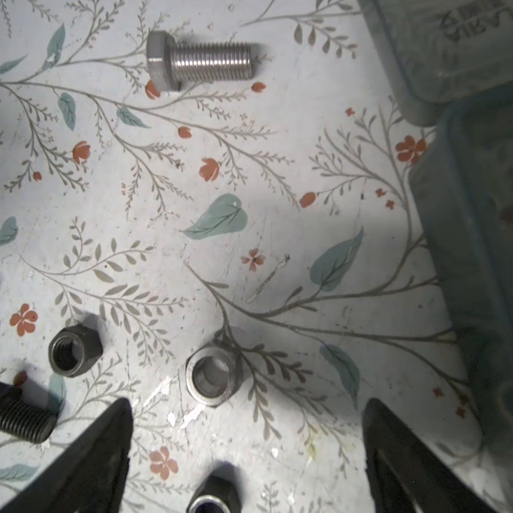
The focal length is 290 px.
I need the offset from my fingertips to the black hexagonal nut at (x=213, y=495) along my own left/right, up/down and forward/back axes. left 1.3 cm; down 5.6 cm; forward 0.4 cm
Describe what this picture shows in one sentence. Metal bolts and hexagonal nuts lie scattered on a white surface with a floral pattern, with a translucent plastic container at the right and dark gripper fingers at the bottom.
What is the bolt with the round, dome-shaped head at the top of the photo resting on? The bolt at the top has a hexagonal head, not a domed one, and it rests on a floral-patterned surface.
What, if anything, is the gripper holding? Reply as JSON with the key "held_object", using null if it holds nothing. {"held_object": null}
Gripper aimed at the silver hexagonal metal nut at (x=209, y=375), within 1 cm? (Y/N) N
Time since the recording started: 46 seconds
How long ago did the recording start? 46 seconds ago
